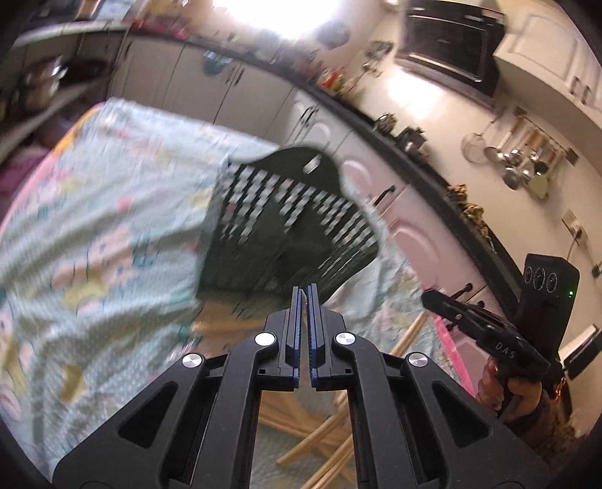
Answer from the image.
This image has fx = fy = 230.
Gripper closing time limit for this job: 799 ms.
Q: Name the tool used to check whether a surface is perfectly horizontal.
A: A spirit level
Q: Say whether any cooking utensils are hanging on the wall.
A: Yes, several are.
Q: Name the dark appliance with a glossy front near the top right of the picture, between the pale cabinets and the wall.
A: It looks like a black built-in oven or microwave.
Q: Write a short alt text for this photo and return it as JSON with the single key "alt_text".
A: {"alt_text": "Wrist-camera view of a kitchen with a dark green slotted basket and wooden sticks on a patterned cloth, and a second hand-held gripper at the right."}
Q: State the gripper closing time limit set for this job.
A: 799 ms
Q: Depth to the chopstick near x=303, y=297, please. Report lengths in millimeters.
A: 113 mm
